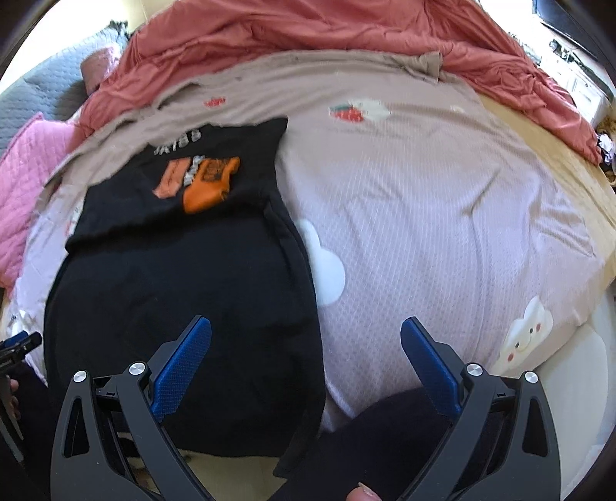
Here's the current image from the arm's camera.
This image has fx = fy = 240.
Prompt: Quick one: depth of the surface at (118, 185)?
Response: Roughly 11 inches from the viewpoint.

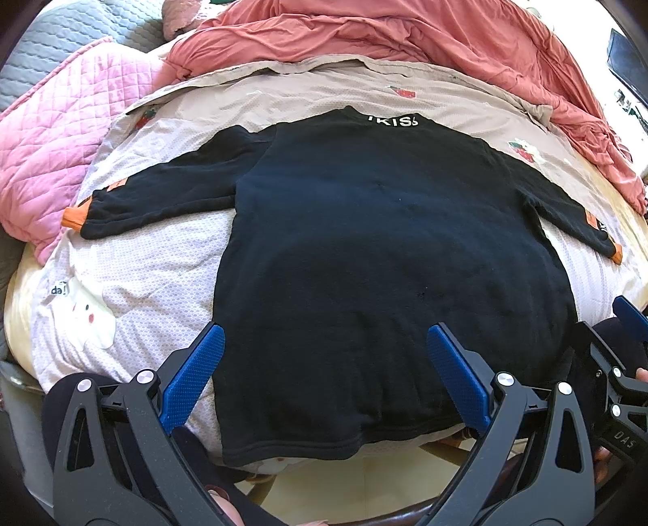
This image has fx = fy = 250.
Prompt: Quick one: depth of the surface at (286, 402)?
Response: Roughly 7 inches from the viewpoint.

